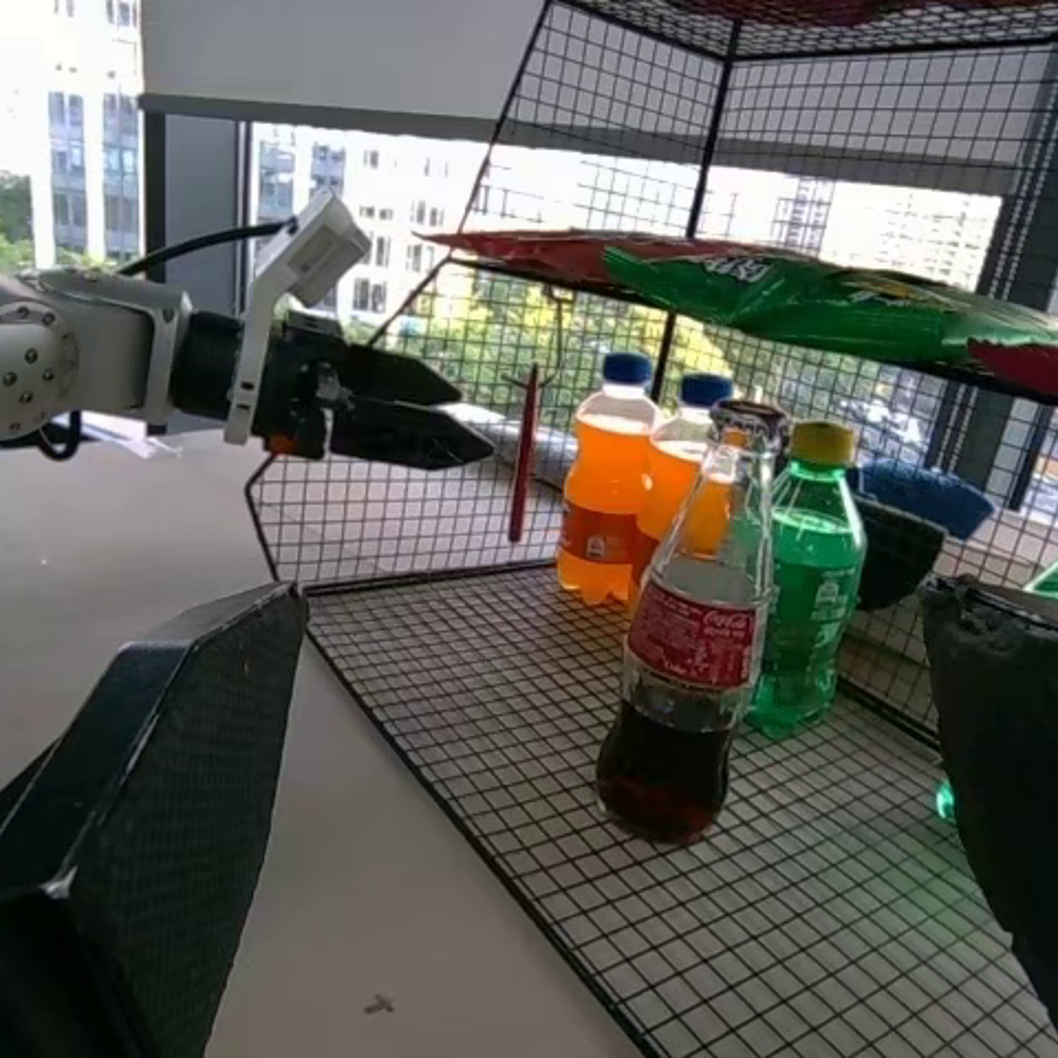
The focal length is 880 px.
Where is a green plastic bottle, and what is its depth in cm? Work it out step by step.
Location: (816, 530)
Edges: (795, 730), (829, 424)
Apparent size = sqrt((829 - 795)**2 + (730 - 424)**2) = 308 px
Real size ~ 15.2 cm
Depth = focal length * real size / apparent size = 880 * 15.2 / 308 = 43.4 cm
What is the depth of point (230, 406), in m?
0.377
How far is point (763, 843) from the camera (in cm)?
36.1
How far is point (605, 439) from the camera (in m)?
0.515
